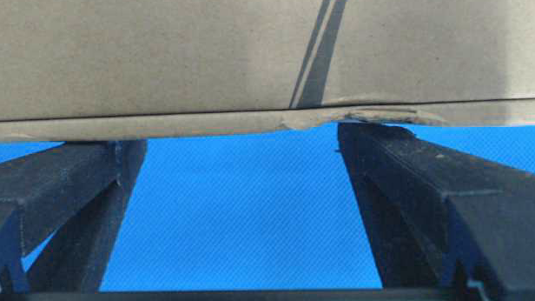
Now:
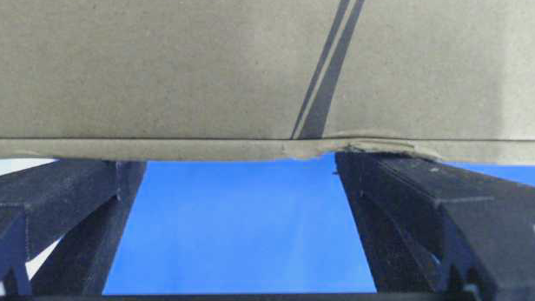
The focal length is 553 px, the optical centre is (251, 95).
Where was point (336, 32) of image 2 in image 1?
moved
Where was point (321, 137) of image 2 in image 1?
moved
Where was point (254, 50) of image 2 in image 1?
moved
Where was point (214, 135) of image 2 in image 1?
moved
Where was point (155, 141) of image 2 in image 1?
moved
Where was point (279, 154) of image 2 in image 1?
moved
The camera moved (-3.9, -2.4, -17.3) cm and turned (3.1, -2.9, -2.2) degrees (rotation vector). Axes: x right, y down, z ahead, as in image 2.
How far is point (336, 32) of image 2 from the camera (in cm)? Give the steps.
Match in image 1: it moved, so can't triangulate
Depth by eye ≈ 12.0 cm
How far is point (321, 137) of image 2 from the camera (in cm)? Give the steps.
Match in image 1: it moved, so can't triangulate
Depth by eye ≈ 12.3 cm
